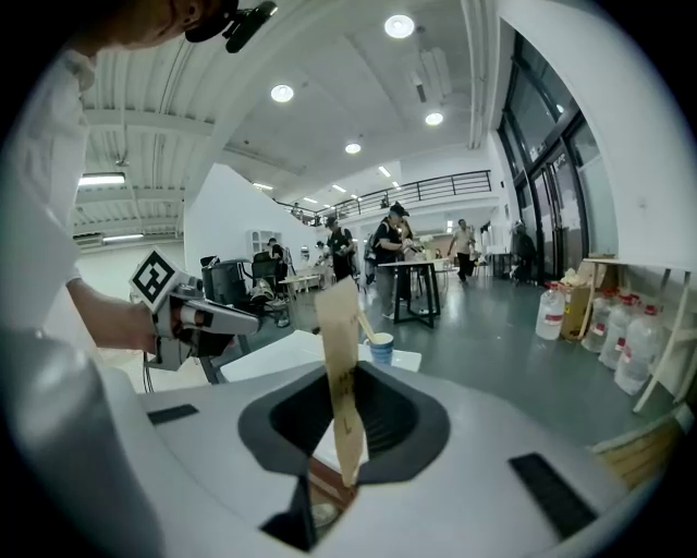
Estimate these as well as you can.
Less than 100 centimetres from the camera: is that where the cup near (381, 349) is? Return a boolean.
True

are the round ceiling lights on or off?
the round ceiling lights are on.

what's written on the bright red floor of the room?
the floor isn't red, it's grey-green, and i can't see any writing on it

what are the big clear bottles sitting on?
the floor

